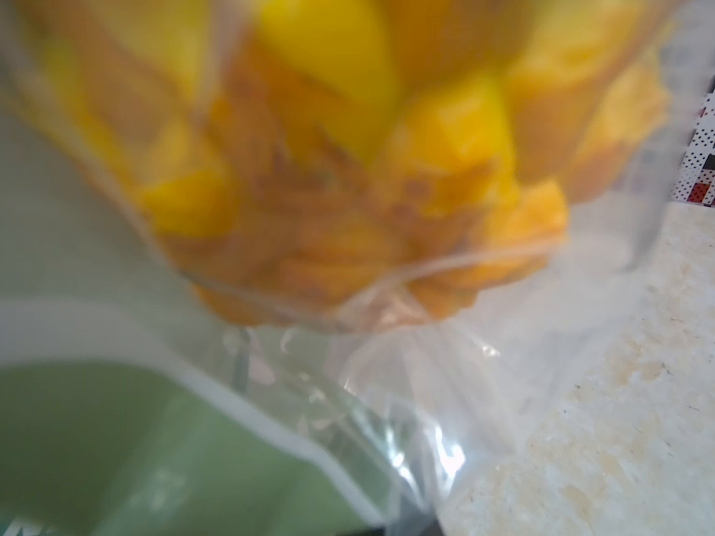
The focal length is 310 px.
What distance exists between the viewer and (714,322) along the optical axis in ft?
0.878

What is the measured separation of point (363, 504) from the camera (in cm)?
6.6

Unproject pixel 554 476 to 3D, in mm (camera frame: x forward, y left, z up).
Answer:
(210, -143, -142)

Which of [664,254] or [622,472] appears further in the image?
[664,254]

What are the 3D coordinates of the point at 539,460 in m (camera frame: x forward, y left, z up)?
(0.220, -0.137, -0.136)

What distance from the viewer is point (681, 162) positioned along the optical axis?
0.446m

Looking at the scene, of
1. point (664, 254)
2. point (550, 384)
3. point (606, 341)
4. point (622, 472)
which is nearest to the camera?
point (622, 472)

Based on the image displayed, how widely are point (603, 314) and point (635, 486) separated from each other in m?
0.157

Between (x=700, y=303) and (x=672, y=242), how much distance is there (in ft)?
0.344

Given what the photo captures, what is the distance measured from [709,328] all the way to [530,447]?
0.727ft

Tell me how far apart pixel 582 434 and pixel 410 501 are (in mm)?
243

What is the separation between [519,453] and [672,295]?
25.1 cm

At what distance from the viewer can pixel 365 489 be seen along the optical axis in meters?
0.069

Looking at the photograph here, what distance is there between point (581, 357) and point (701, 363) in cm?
9.7

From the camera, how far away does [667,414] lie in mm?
222

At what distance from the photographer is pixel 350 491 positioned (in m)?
0.119

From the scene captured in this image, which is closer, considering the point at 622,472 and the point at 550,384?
the point at 622,472

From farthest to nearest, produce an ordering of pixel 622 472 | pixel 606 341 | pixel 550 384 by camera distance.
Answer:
pixel 606 341 > pixel 550 384 > pixel 622 472

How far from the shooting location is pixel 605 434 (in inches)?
8.75

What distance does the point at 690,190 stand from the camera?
0.457 m

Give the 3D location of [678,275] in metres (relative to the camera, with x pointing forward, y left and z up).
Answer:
(0.317, -0.367, -0.008)

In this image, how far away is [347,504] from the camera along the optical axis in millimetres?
114
